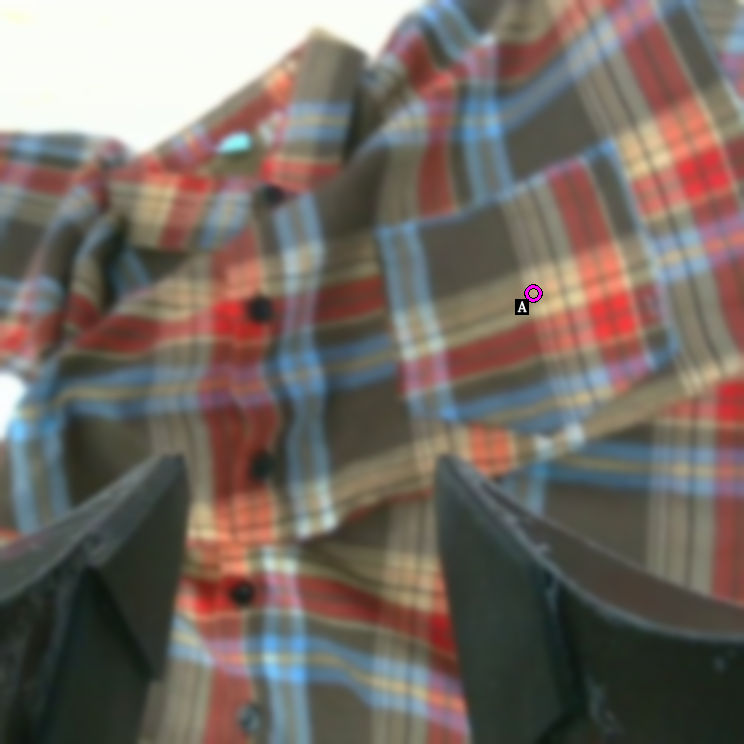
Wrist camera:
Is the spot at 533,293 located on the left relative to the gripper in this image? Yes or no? no
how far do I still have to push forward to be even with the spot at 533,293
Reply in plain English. Roughly 0.144 m ahead of the tips.
